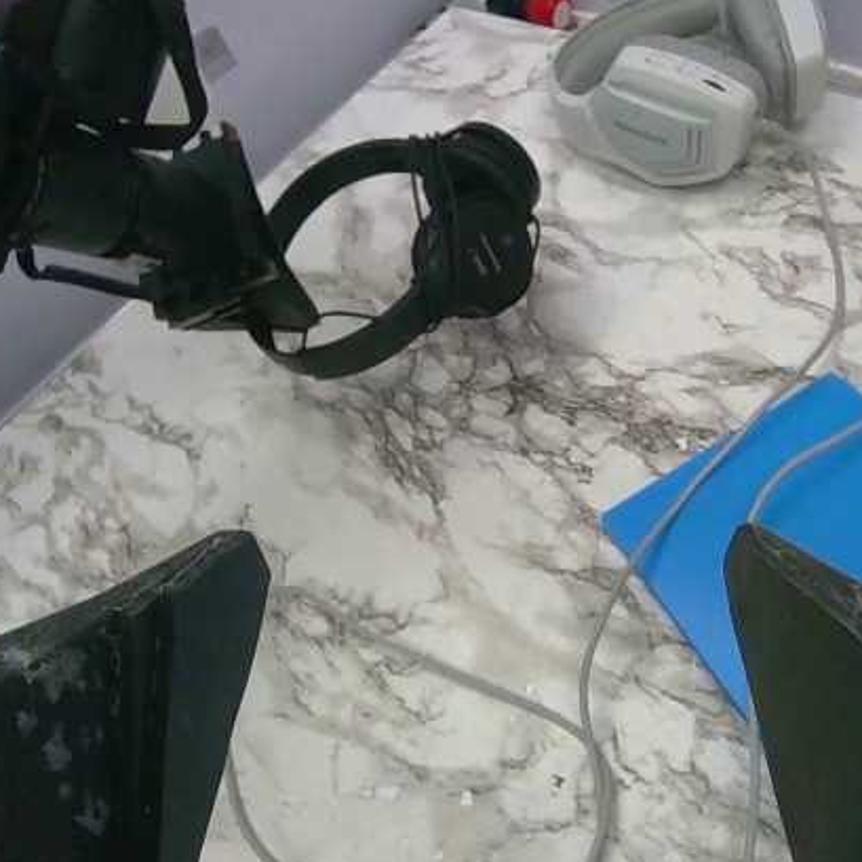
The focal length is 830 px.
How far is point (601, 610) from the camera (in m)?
0.436
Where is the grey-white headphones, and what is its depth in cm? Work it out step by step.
Location: (652, 102)
Edges: (562, 129), (823, 34)
Apparent size = √((823 − 562)² + (129 − 34)²) = 278 px
Physical size ≈ 18.3 cm
Distance = focal length × physical size / apparent size = 830 × 18.3 / 278 = 54.6 cm
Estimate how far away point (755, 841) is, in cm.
36.1
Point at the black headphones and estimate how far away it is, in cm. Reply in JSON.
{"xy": [475, 245], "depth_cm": 45.0}
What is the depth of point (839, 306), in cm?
49.6
